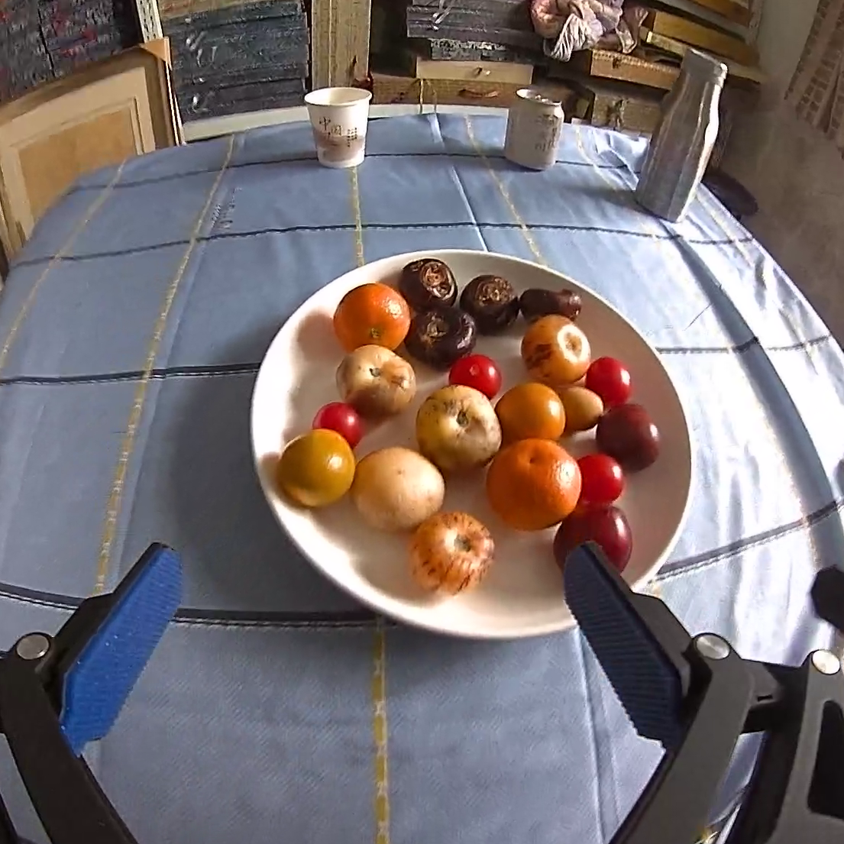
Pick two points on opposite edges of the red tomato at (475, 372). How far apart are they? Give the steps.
Actual size ≈ 3.0 cm
Opposite edges: (453, 364), (501, 382)
Size in the image = √((501 − 453)² + (382 − 364)²) = 51 px
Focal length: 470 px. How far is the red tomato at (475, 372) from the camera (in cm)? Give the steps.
Depth = focal length × actual size / size in the image = 470 × 3.0 / 51 = 27.6 cm
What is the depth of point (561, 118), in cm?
43.1
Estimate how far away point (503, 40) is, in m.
0.973
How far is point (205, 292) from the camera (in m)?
0.358
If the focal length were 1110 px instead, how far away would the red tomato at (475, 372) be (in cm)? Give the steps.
Depth = focal length × actual size / size in the image = 1110 × 3.0 / 51 = 65.3 cm
